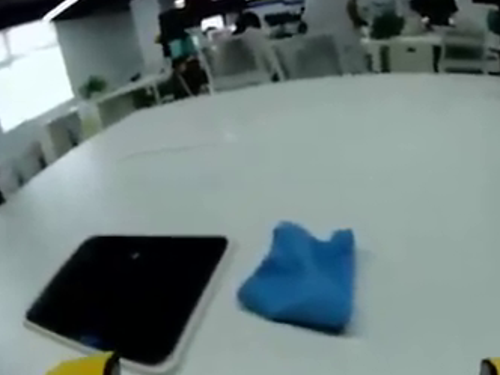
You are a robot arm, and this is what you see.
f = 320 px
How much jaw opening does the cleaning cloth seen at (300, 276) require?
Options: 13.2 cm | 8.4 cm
8.4 cm
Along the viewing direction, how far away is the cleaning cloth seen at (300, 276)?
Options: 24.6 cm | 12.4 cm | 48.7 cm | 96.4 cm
24.6 cm
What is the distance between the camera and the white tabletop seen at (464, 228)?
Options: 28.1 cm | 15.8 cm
28.1 cm
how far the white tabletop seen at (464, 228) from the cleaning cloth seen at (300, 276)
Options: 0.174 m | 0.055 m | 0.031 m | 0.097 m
0.174 m
